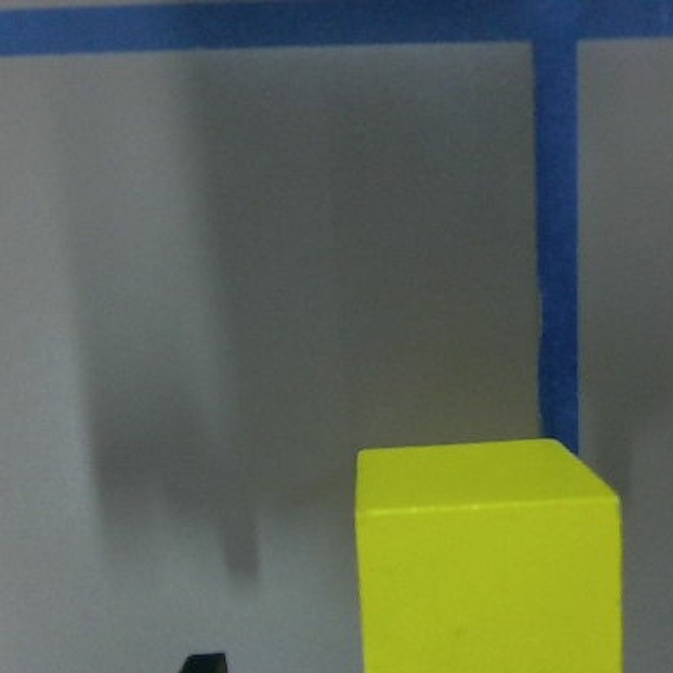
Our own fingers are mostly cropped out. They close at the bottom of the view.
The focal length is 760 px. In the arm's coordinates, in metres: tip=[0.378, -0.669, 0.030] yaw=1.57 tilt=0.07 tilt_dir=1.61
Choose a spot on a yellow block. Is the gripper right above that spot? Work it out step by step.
Yellow block: pixel (492, 605)
Going straight down, the gripper lands at: (455, 666)
Error right in the image: about 0.005 m
Error up in the image: about 0.020 m
Image right, in the arm's axes = (cos(yaw), sin(yaw)) = (cos(1.57), sin(1.57)) = (0.001, 1.000)
Image up, in the arm's axes = (-sin(yaw), cos(yaw)) = (-1.000, 0.001)
Move = error right * image right + error up * image up = 0.005 * (0.001, 1.000) + 0.020 * (-1.000, 0.001) = (-0.020, 0.005) m
New position = tip + move = (0.378, -0.669) + (-0.020, 0.005) = (0.358, -0.664) m
Distance to move = sqrt((-0.020)^2 + 0.005^2) = 0.021 m
Lined up (within 0.02 m)? 0.021 >= 0.02, so no
